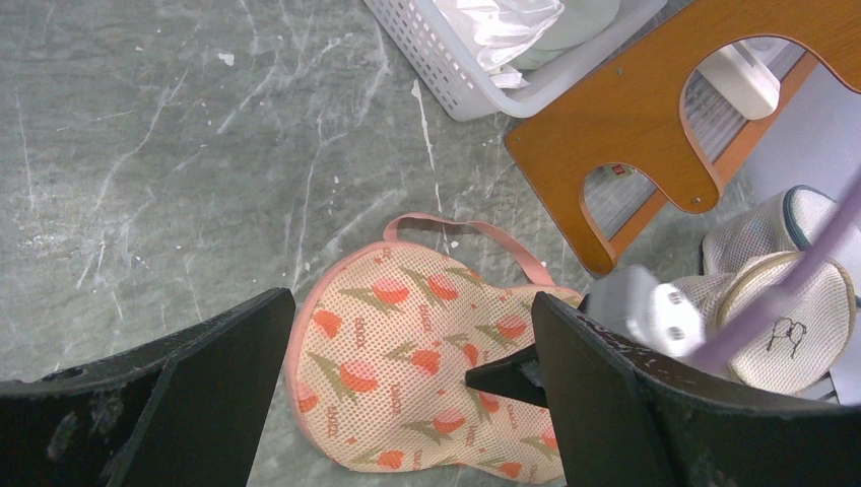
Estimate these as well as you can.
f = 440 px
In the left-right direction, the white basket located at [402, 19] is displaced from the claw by 0.02m left.
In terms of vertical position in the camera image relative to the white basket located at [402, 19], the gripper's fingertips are further down.
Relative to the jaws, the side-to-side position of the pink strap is 0.12m right.
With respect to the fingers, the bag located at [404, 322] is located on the left.
